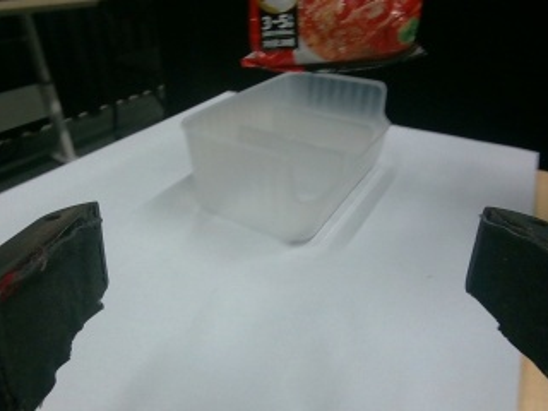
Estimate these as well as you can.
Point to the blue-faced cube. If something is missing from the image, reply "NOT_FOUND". NOT_FOUND
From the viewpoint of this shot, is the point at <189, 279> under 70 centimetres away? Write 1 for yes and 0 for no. 1
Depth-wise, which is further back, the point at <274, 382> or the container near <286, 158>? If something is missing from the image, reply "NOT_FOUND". the container near <286, 158>
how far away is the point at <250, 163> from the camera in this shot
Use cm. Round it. ~31 centimetres
